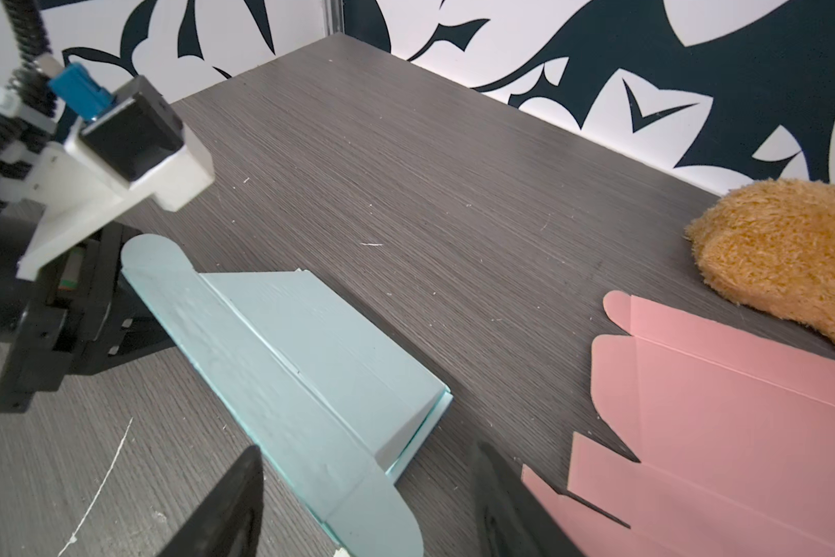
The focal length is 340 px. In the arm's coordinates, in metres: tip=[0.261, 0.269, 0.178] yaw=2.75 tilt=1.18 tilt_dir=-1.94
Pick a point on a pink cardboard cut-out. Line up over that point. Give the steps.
Pink cardboard cut-out: pixel (757, 484)
Where the gripper would land: (371, 493)
Gap right in the picture ≈ 0.248 m
Gap up in the picture ≈ 0.020 m
Picture right, in the arm's axes = (cos(yaw), sin(yaw)) = (cos(2.75), sin(2.75)) = (-0.924, 0.382)
Picture up, in the arm's axes = (-sin(yaw), cos(yaw)) = (-0.382, -0.924)
Move = gap right × picture right + gap up × picture up = 0.248 × (-0.924, 0.382) + 0.020 × (-0.382, -0.924) = (-0.237, 0.076) m
New position = tip + move = (0.261, 0.269) + (-0.237, 0.076) = (0.024, 0.345) m
Distance to move = √((-0.237)² + 0.076²) = 0.249 m
Lined up before moving (within 0.02 m)? 0.249 ≥ 0.02, so no
